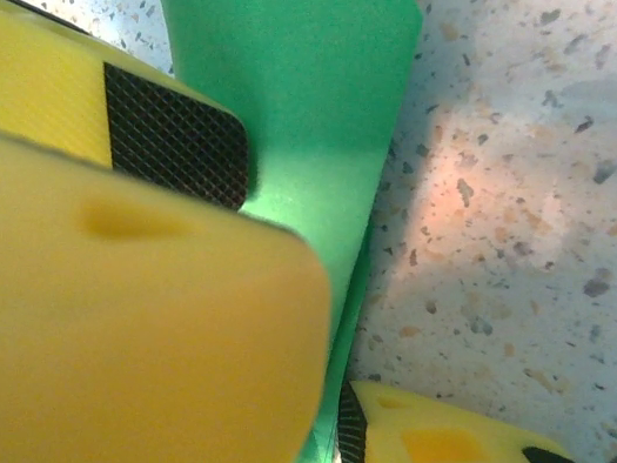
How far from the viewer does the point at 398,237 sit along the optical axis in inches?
3.26

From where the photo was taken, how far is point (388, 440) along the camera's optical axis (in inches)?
2.53

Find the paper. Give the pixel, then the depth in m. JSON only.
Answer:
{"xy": [297, 71], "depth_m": 0.077}

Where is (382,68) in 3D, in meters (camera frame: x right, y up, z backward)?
(0.012, 0.026, -0.072)

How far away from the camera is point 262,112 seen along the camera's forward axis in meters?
0.082

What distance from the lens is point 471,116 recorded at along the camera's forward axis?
0.073 m

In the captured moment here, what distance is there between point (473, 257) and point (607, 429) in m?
0.032

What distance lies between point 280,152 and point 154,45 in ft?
0.168

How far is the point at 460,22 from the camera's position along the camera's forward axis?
7.2 centimetres

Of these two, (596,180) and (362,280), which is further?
(362,280)

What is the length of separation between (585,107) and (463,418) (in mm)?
49

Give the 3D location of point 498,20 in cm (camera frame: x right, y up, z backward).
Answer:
(2.9, 3.2, -6.9)

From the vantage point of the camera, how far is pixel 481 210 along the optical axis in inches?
2.93

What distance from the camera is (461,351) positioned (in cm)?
8.0

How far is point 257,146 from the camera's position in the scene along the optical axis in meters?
0.084

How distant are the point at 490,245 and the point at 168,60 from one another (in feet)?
0.268
